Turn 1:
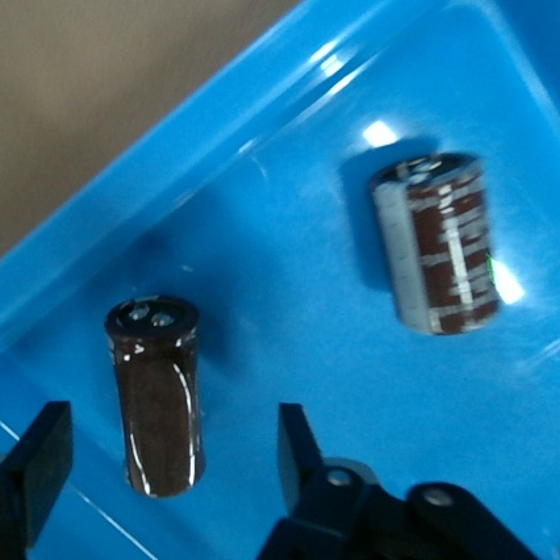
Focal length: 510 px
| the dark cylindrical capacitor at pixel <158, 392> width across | 2.4 centimeters |
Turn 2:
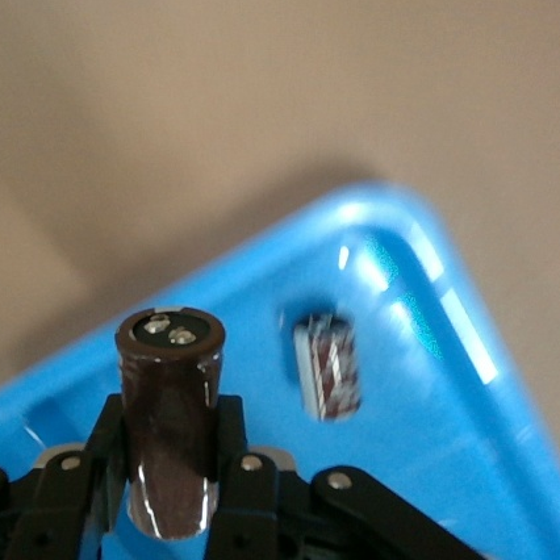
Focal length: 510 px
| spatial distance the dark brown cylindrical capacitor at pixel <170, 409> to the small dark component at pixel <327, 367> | 12.6 centimeters |
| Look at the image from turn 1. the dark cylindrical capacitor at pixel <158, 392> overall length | 6.6 centimeters |
